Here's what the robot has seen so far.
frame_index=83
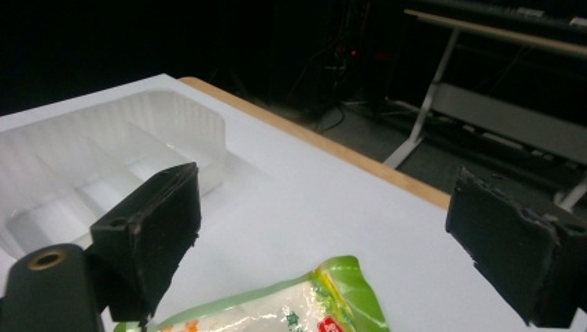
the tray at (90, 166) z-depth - 37.8 cm
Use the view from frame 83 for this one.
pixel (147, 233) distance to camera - 6.5 cm
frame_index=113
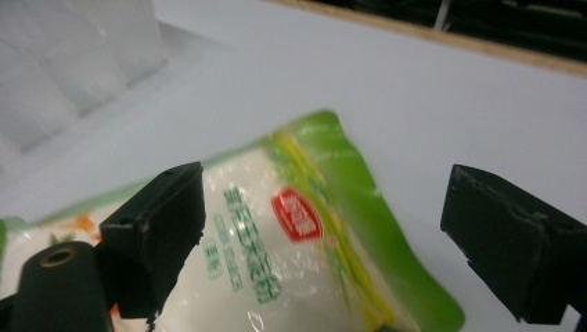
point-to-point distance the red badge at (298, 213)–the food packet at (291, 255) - 2.4 cm
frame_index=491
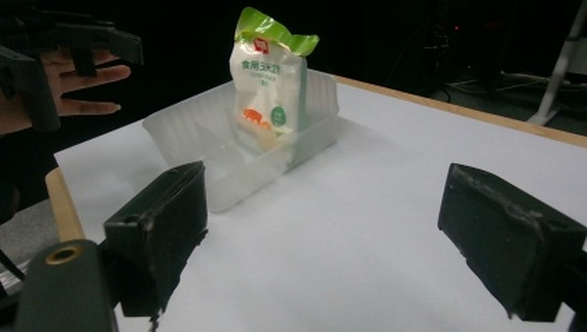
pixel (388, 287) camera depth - 25.6 cm
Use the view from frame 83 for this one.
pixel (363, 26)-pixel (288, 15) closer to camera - pixel (288, 15)
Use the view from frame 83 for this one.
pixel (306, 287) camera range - 27.3 cm
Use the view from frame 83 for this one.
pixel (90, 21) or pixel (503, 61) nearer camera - pixel (90, 21)
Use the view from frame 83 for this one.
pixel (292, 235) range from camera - 35.2 cm
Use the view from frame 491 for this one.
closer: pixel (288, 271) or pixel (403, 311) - pixel (403, 311)
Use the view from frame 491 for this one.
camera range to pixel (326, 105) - 43.5 cm
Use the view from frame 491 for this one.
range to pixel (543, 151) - 36.4 cm
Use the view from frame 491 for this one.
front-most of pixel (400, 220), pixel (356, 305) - pixel (356, 305)
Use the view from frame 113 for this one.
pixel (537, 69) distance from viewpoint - 27.1 cm
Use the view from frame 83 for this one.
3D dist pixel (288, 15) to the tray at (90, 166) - 133.4 cm
